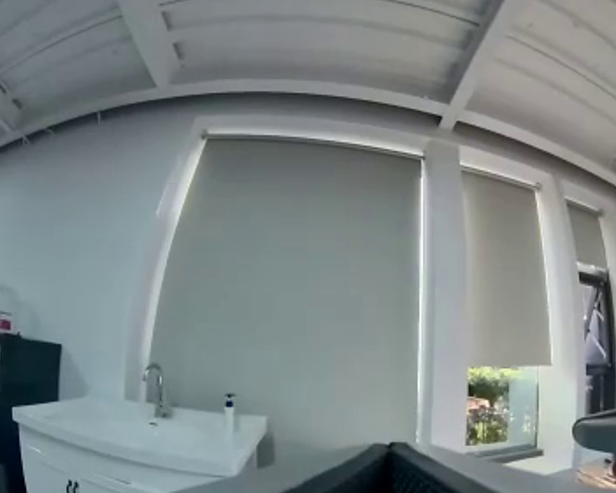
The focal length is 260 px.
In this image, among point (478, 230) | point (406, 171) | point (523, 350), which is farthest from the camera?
point (406, 171)

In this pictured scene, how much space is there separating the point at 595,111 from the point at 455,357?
2154 mm

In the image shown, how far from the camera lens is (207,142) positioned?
198.7 centimetres

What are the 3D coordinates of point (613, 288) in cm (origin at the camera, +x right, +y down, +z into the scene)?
(261.5, 18.9, 133.2)

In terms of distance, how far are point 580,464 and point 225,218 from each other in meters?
2.821

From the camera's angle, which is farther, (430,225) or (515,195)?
(515,195)

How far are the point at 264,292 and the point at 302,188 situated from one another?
69.9 centimetres

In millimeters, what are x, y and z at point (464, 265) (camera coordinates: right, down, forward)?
(873, 78, 1335)

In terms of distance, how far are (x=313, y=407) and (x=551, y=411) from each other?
5.462 ft

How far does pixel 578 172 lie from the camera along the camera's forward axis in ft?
5.207

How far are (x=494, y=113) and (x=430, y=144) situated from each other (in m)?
0.515

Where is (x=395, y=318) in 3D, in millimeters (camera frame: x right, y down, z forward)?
(482, 396, 1390)

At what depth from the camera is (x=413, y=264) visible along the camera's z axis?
4.984 feet

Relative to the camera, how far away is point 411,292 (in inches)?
57.03

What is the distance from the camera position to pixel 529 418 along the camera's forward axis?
3.936 ft

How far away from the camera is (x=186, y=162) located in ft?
6.029

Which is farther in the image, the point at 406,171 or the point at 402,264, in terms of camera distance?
the point at 406,171

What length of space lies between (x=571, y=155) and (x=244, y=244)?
8.088 ft

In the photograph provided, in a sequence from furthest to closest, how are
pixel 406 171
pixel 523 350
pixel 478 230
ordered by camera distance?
pixel 406 171 > pixel 478 230 > pixel 523 350

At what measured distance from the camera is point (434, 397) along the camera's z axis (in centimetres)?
106.0

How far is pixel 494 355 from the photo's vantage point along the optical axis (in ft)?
4.107

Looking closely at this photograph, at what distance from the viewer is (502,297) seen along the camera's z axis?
1.395 m

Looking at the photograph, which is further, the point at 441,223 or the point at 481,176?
the point at 481,176
